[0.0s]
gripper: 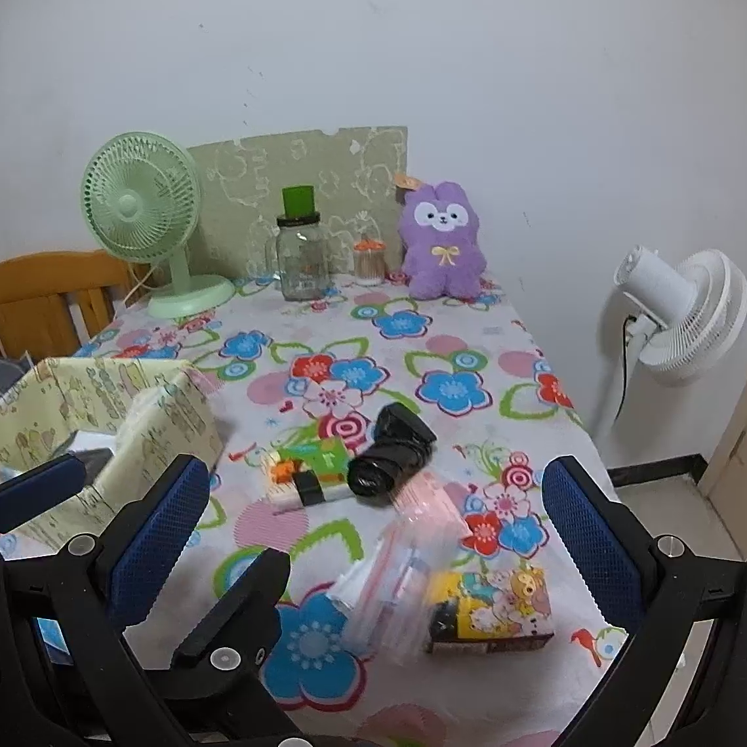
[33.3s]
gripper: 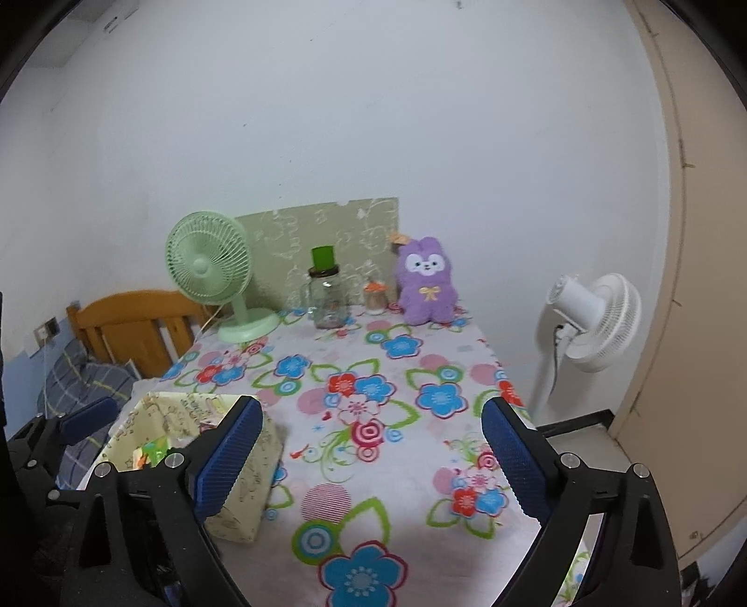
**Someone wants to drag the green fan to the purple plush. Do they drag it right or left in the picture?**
Right

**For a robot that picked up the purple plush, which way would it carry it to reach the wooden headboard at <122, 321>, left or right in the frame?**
Left

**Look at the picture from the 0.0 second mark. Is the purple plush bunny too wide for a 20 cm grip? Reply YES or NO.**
NO

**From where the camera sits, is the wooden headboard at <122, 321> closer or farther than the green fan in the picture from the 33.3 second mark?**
Farther

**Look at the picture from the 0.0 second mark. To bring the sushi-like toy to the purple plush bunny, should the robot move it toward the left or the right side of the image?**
Right

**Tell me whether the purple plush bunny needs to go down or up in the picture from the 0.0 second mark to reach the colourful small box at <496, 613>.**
Down

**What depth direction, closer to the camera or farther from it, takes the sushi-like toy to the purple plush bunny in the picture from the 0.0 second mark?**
Farther

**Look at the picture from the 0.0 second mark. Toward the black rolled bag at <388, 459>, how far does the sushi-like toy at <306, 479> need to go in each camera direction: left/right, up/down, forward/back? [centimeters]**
Right 6.1 cm / up 2.2 cm / back 1.8 cm

